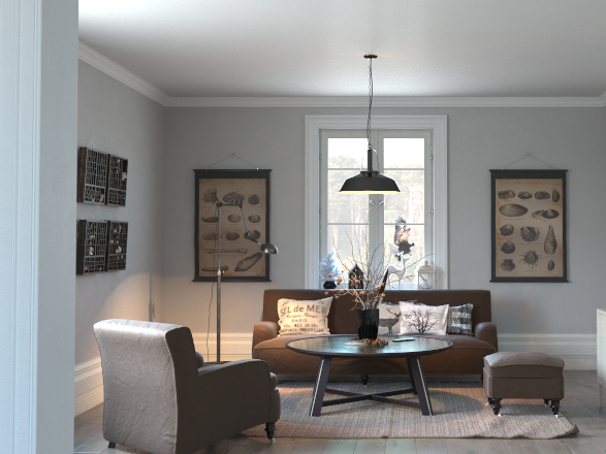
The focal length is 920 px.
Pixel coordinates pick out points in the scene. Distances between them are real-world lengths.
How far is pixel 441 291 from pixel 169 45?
340 centimetres

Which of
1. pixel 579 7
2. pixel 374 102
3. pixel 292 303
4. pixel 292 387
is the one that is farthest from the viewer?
pixel 374 102

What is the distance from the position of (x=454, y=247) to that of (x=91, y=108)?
3791mm

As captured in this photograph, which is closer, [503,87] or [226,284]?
[503,87]

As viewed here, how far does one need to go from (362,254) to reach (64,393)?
281 inches

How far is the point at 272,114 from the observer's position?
30.6 ft

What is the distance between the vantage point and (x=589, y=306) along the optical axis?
894cm

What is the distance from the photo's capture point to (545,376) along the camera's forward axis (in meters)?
6.43

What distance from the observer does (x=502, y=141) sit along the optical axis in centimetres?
907

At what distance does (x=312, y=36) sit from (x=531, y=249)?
3662 mm

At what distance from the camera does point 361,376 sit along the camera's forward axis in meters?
7.99

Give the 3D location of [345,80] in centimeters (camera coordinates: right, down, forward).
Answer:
(38, -131, 827)

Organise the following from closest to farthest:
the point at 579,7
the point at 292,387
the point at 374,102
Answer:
the point at 579,7 → the point at 292,387 → the point at 374,102

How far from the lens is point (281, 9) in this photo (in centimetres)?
577

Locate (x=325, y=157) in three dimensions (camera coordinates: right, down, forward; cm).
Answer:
(23, -70, 931)

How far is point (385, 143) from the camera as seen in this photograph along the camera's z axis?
9.24 meters

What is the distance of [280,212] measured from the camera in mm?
9316

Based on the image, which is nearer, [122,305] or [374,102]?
[122,305]

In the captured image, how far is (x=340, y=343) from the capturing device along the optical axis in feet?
23.4

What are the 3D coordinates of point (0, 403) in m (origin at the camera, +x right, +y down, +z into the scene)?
(-0.66, 0.39, 2.06)

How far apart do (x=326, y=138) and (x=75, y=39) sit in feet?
23.2

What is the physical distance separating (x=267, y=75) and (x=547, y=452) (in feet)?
13.7

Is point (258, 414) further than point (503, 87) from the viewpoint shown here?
No
